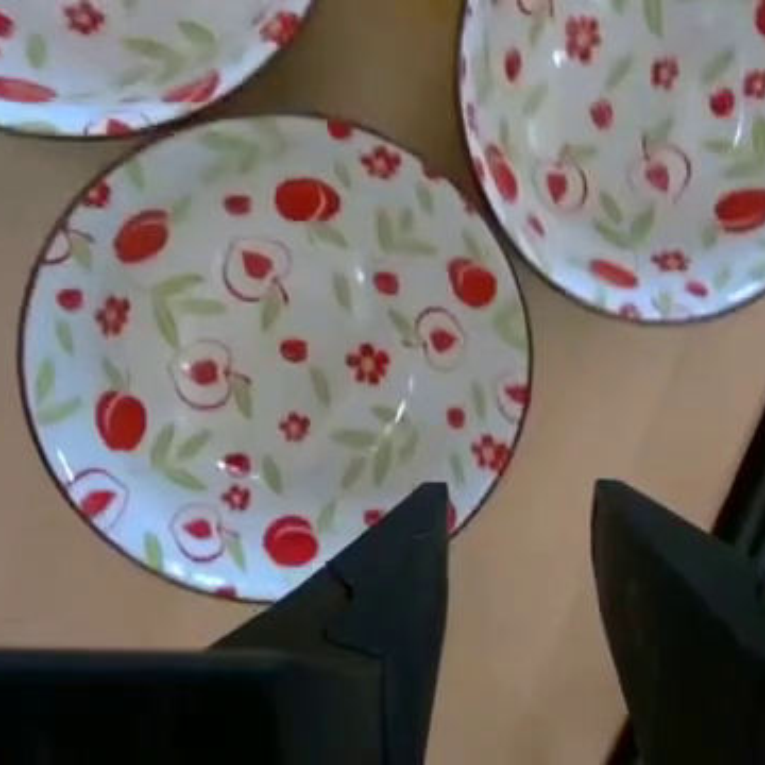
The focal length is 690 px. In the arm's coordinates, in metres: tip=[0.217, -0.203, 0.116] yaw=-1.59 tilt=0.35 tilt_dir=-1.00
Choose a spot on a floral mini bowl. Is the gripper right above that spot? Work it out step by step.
Floral mini bowl: pixel (275, 351)
Where the gripper would land: (365, 395)
Error right in the image ≈ -0.027 m
Error up in the image ≈ 0.014 m
Image right, in the arm's axes = (cos(yaw), sin(yaw)) = (cos(-1.59), sin(-1.59)) = (-0.019, -1.000)
Image up, in the arm's axes = (-sin(yaw), cos(yaw)) = (1.000, -0.019)
Move = error right × image right + error up × image up = -0.027 × (-0.019, -1.000) + 0.014 × (1.000, -0.019) = (0.015, 0.027) m
Target = tip + move = (0.217, -0.203) + (0.015, 0.027) = (0.232, -0.176) m
Distance to move = √(0.015² + 0.027²) = 0.031 m
Lined up (within 0.02 m)? 0.031 ≥ 0.02, so no
